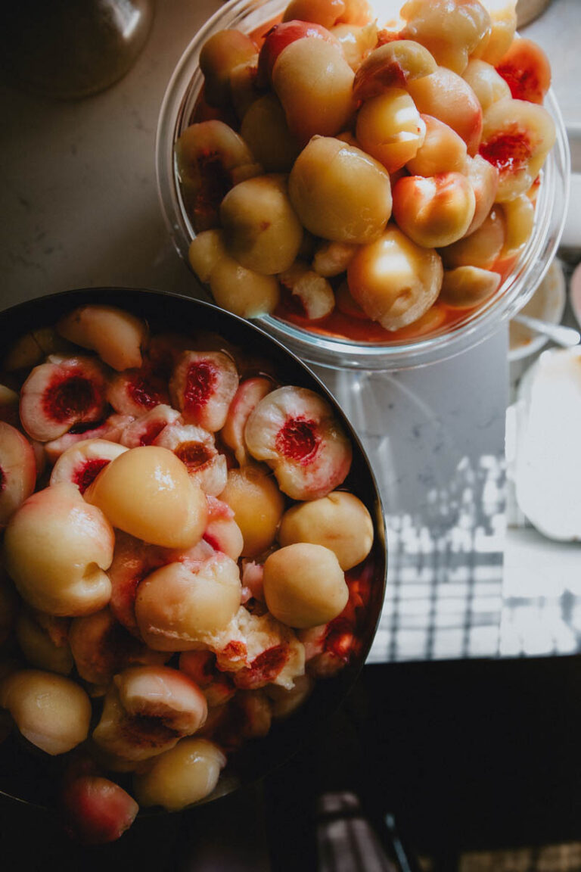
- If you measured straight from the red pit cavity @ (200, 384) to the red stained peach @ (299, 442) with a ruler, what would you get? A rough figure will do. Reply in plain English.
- Around 6 cm.
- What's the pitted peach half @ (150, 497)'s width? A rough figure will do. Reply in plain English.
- My estimate is 6 cm.
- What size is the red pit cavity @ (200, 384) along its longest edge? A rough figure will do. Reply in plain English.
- 3 cm end to end.
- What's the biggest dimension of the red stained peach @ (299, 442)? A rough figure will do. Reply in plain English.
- I'd say 6 cm.
